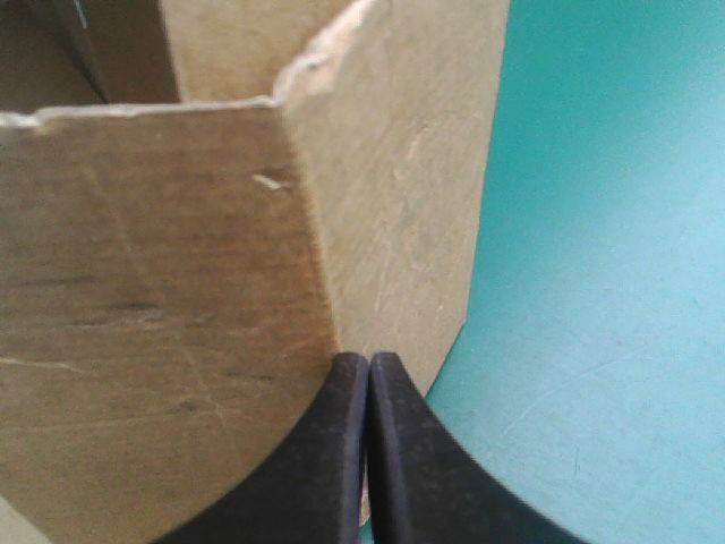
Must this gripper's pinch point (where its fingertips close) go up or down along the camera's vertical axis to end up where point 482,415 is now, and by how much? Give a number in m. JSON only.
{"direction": "down", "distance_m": 0.040}

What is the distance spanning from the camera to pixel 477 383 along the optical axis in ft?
0.81

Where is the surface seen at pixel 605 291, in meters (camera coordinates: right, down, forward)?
(0.114, 0.022, 0.264)

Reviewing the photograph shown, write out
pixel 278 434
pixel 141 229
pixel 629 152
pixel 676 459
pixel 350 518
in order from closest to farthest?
pixel 350 518, pixel 141 229, pixel 278 434, pixel 676 459, pixel 629 152

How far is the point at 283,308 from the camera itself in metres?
0.10

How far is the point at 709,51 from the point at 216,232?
35.6 cm

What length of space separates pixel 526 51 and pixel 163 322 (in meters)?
0.32

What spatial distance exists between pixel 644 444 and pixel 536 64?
0.752 ft

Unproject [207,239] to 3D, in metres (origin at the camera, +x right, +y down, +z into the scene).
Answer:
(-0.025, -0.001, 0.093)

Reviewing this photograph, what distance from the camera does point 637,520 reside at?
21.3 centimetres

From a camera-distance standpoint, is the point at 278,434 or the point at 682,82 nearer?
the point at 278,434

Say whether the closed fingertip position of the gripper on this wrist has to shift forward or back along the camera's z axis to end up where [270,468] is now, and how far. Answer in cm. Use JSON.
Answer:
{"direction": "back", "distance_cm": 4.7}

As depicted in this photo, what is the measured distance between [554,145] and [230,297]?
25.8 centimetres

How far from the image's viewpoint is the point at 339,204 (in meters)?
0.10

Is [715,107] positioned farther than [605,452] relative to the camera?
Yes

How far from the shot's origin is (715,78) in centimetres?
32.5

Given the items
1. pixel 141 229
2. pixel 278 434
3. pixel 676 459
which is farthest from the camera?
pixel 676 459

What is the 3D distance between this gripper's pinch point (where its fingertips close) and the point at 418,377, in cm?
9.5

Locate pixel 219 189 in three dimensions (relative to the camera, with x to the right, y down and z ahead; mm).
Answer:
(-22, -9, 86)

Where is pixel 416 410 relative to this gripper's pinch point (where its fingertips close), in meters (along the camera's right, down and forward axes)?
(0.008, -0.005, -0.030)

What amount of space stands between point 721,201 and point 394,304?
0.22 metres

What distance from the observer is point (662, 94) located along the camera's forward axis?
324 millimetres

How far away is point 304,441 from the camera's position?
83 millimetres

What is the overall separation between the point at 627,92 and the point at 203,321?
30.7 cm

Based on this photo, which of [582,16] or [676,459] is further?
[582,16]

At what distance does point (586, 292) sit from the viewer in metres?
0.27

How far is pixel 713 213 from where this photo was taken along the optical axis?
0.916ft
